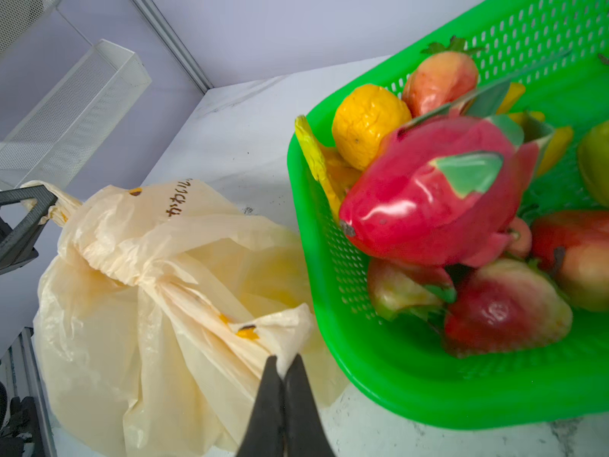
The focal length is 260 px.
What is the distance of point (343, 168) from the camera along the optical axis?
9.54 inches

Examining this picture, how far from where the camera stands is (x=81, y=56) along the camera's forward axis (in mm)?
500

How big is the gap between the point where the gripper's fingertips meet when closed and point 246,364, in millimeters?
24

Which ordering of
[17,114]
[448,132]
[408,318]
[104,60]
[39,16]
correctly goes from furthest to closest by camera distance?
[104,60], [17,114], [39,16], [408,318], [448,132]

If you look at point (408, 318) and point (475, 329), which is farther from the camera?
point (408, 318)

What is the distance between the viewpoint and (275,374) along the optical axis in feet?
0.267

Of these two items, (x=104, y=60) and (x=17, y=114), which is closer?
(x=17, y=114)

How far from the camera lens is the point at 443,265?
16.3cm

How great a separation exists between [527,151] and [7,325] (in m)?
0.881

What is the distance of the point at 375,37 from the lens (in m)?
0.425

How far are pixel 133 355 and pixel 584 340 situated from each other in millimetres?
264

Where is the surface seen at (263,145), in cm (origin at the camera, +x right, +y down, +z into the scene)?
(-7.6, -14.1, 45.6)

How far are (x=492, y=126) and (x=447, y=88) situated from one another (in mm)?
74

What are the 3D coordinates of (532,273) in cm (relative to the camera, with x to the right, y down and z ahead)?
(13.3, 2.4, 16.5)

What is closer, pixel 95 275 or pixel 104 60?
pixel 95 275

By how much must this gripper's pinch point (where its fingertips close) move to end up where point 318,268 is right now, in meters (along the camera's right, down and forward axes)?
(0.019, -0.021, 0.091)

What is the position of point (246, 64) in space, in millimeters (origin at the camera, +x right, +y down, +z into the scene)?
(-140, -369, 594)

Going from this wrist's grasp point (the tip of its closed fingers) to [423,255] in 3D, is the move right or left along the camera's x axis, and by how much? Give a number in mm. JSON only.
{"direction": "right", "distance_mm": 78}

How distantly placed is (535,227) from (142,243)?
0.273m

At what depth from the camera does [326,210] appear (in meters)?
0.239

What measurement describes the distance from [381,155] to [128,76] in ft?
1.795

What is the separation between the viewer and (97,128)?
45.3 cm

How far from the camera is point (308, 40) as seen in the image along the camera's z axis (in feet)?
1.566

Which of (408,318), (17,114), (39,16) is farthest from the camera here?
(17,114)

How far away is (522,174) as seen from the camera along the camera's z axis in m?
0.163

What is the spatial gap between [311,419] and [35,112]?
713mm

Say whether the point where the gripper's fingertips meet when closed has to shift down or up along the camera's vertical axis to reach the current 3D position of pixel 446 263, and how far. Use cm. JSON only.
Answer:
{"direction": "up", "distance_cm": 2.9}
